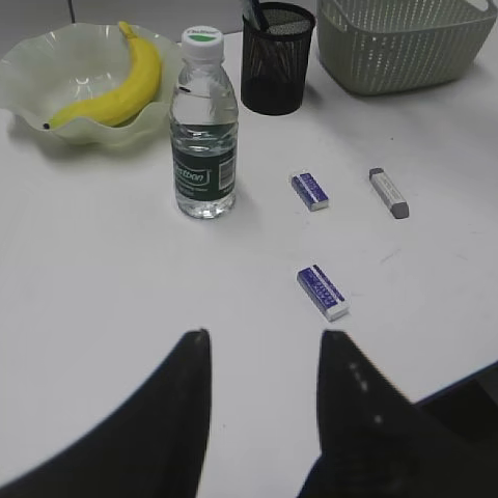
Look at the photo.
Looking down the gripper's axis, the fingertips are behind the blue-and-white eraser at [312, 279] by 29 centimetres.
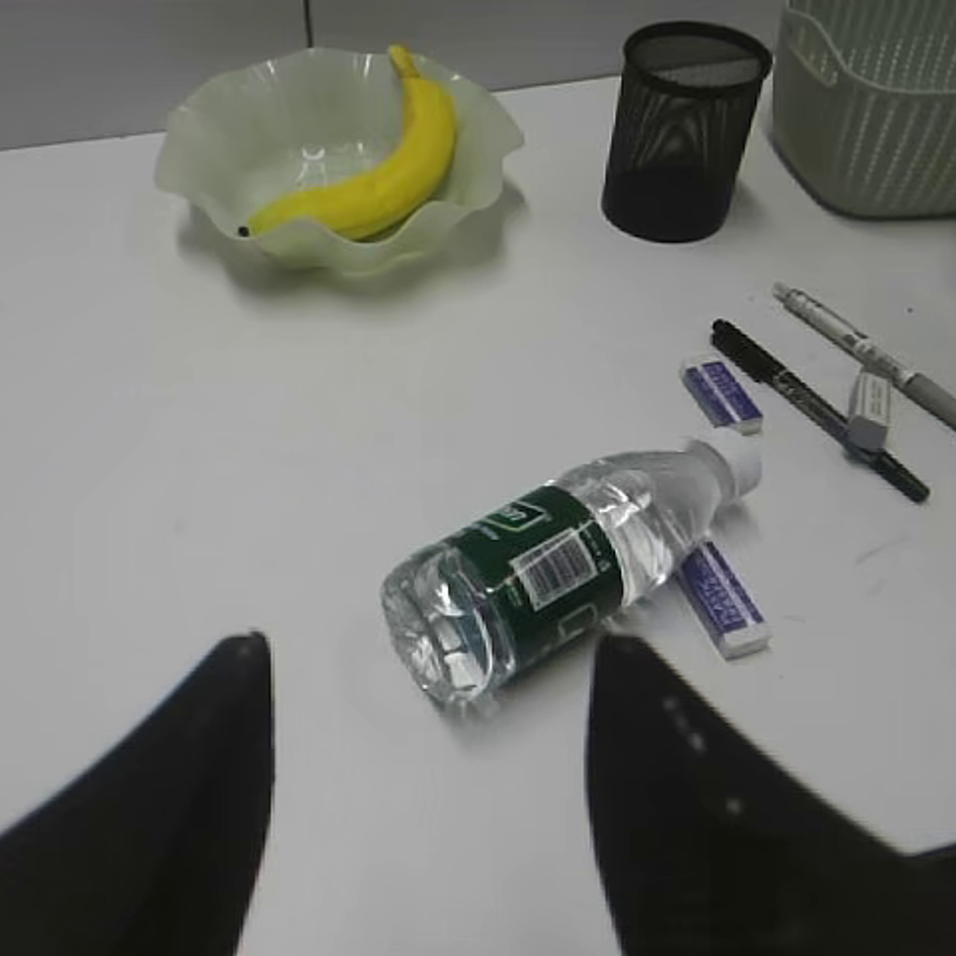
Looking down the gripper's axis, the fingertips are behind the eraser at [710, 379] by 38 centimetres.
